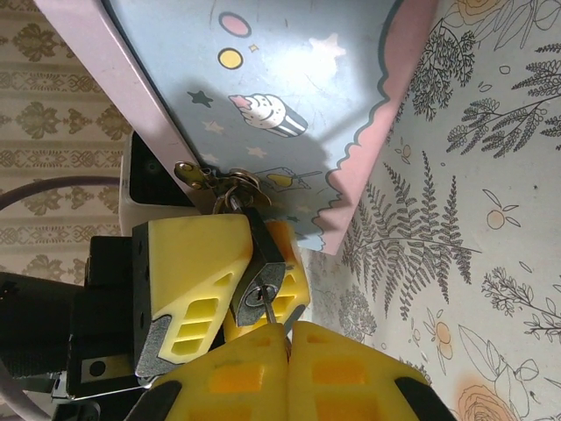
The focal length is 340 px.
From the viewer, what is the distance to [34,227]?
24.73 inches

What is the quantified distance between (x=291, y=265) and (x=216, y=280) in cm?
2.4

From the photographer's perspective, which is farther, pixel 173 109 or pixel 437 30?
pixel 437 30

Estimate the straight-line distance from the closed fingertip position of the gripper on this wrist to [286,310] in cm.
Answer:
3.4

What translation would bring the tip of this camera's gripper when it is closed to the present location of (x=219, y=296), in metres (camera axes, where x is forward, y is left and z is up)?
(0.016, 0.021, 0.008)

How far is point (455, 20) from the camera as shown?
155mm

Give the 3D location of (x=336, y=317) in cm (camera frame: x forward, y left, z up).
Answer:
(32.4, -5.0, -10.1)

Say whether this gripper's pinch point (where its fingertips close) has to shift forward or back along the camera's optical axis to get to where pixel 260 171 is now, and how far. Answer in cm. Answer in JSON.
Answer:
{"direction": "forward", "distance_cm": 2.2}

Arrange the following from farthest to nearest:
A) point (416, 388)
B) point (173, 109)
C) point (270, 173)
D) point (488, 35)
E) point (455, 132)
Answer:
point (455, 132)
point (488, 35)
point (270, 173)
point (173, 109)
point (416, 388)

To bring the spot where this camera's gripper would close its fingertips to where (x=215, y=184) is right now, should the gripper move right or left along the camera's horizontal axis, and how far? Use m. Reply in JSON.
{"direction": "left", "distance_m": 0.026}

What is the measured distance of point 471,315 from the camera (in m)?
0.151

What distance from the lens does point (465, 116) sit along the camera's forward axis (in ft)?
0.495

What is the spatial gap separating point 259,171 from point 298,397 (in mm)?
73

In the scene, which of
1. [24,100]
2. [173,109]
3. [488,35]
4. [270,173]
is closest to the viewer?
[173,109]

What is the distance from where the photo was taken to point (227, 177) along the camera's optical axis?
0.121 metres

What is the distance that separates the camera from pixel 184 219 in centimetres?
11.4

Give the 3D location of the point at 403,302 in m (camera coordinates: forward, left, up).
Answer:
(0.206, -0.073, -0.055)

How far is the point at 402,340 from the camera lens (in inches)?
8.18

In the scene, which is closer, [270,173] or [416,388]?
[416,388]

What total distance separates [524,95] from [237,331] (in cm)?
13.4

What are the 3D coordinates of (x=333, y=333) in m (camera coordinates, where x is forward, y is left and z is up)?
(0.082, -0.012, -0.029)

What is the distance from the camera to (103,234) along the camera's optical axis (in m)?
0.652

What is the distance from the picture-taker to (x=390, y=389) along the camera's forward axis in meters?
0.059

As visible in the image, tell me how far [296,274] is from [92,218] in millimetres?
646

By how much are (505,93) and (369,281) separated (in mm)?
156

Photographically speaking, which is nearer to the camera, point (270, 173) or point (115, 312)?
point (270, 173)

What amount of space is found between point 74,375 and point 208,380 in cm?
10.6
